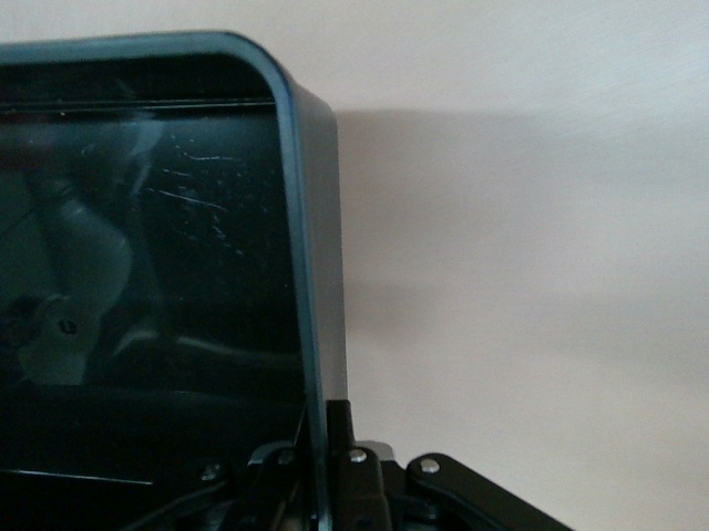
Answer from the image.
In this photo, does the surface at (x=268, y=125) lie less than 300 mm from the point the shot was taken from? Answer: Yes
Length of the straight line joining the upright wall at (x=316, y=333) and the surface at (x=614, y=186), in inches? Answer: 7.1 in
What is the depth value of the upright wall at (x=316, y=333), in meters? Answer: Estimated at 0.109 m.
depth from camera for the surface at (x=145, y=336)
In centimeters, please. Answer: Its depth is about 23.6 cm.
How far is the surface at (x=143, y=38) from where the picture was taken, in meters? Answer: Maybe 0.085 m.
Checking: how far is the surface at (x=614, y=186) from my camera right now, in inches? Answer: Depth: 8.3 in.
